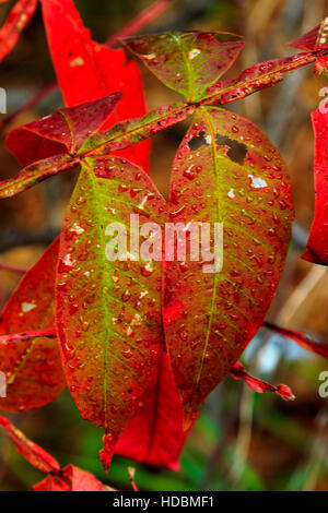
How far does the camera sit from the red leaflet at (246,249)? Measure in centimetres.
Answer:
about 15.7 centimetres
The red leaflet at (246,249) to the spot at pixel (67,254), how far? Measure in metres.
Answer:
about 0.034 metres
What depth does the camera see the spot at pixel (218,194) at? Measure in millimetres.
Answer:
about 160 millimetres
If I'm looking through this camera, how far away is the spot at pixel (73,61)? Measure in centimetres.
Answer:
about 20.6 centimetres
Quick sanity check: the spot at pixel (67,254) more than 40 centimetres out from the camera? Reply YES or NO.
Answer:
NO
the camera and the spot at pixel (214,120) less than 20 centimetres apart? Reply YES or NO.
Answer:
YES
